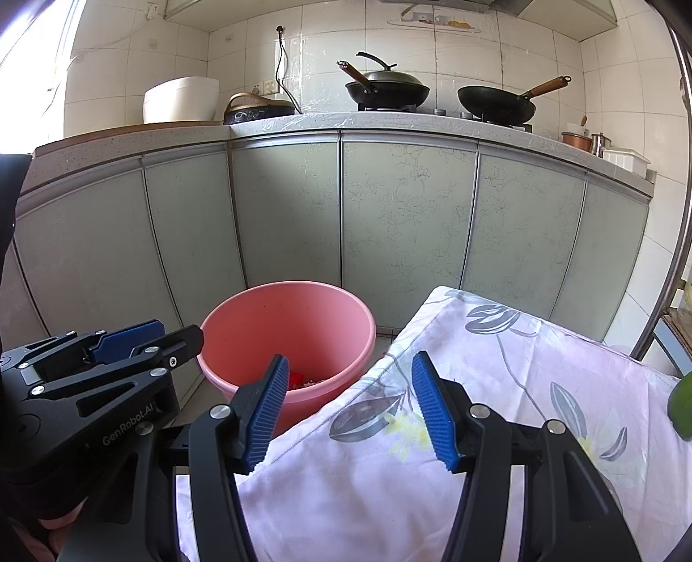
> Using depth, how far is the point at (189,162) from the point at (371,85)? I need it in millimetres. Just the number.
629
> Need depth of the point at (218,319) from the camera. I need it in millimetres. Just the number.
351
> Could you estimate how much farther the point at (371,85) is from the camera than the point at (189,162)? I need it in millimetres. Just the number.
141
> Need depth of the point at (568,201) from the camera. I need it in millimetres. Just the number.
626
